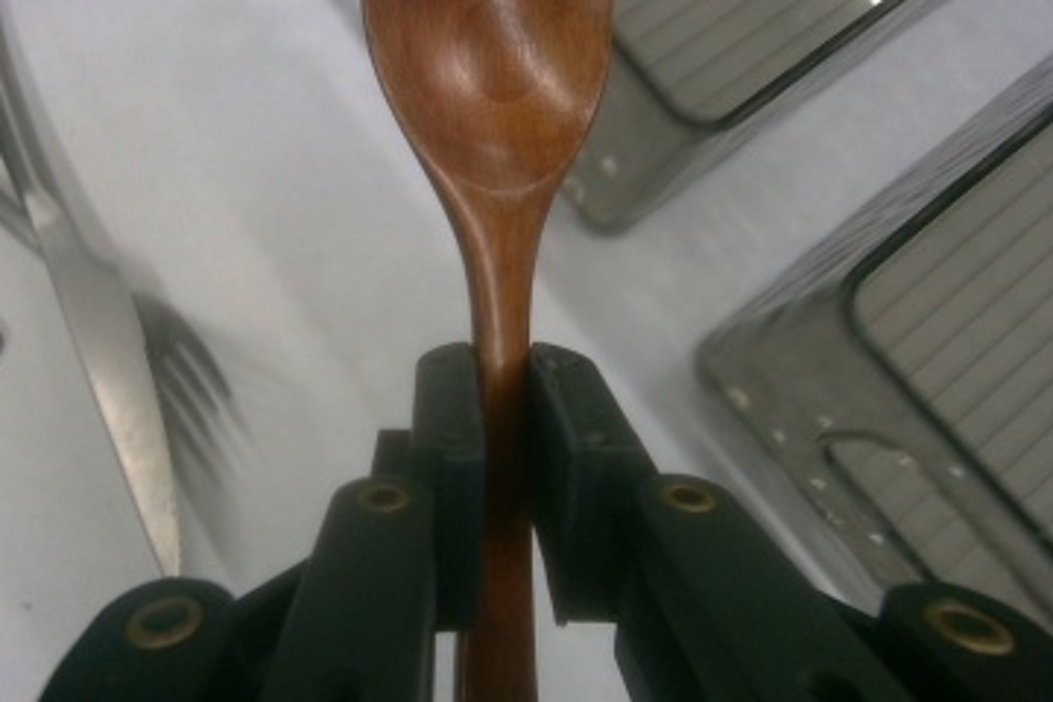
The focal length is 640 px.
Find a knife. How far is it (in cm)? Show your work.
Position in the image: (95, 293)
Edges: (57, 288), (112, 267)
Size in pixels = sqrt((112 - 57)**2 + (288 - 267)**2) = 59 px
Actual size ~ 1.8 cm
Depth = focal length * actual size / size in pixels = 640 * 1.8 / 59 = 19.5 cm
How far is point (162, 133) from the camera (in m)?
0.209
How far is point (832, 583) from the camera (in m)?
0.196
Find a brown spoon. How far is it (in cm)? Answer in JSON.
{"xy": [484, 95], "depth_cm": 8.2}
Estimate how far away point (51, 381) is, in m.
0.197
